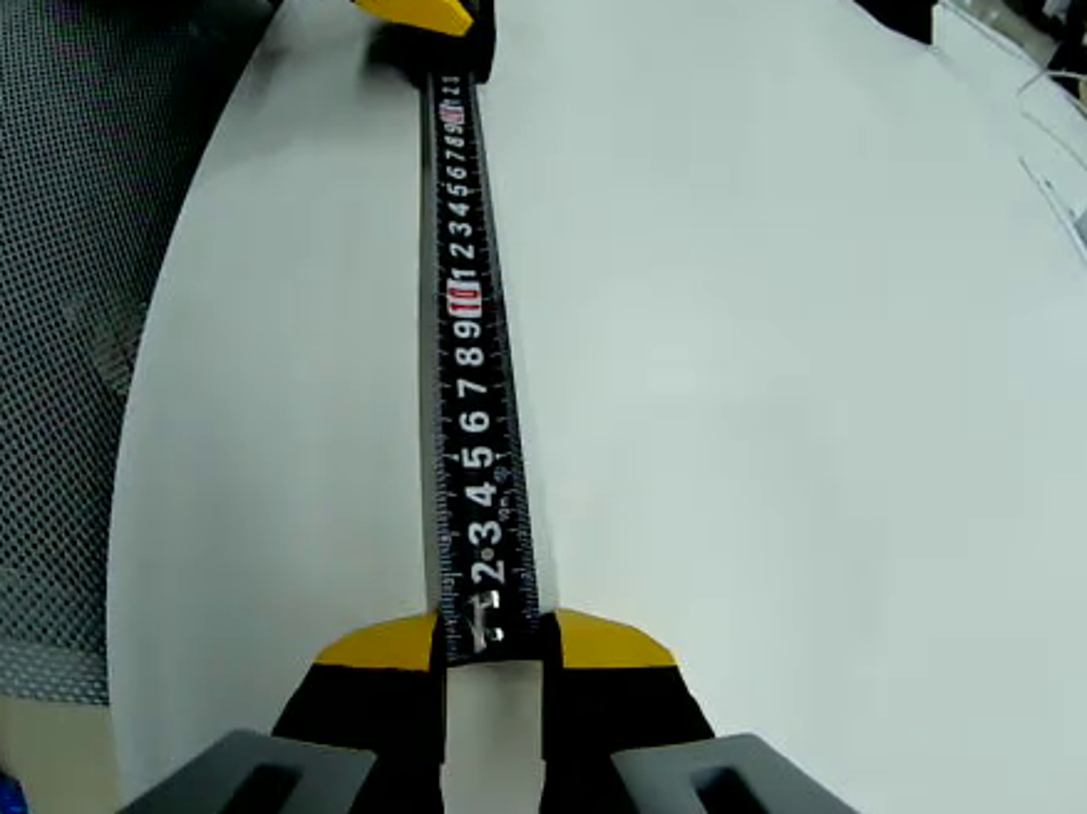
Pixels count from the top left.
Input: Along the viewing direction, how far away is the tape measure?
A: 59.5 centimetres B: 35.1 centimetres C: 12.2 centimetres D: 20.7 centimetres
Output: C
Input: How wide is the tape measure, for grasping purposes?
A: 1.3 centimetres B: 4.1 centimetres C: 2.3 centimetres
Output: C
